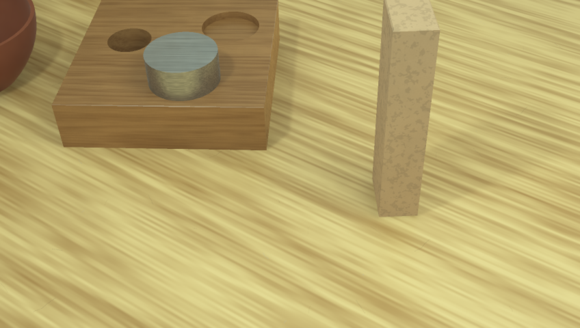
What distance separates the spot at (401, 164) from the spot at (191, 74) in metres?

0.165

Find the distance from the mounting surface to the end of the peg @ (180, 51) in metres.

0.025

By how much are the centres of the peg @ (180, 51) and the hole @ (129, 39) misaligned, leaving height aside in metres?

0.077

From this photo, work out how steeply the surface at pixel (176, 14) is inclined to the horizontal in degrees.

0

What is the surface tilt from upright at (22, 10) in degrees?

14

